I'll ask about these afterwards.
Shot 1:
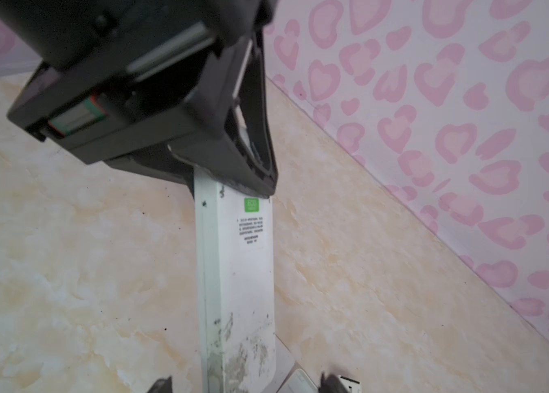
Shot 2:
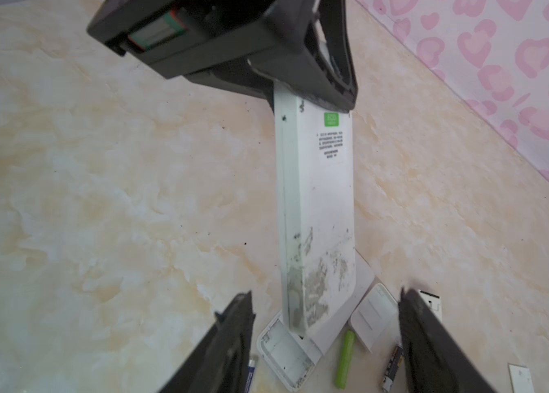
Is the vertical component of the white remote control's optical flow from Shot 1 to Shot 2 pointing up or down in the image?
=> up
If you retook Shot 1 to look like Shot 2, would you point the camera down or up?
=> down
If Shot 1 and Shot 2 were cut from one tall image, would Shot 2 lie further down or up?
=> down
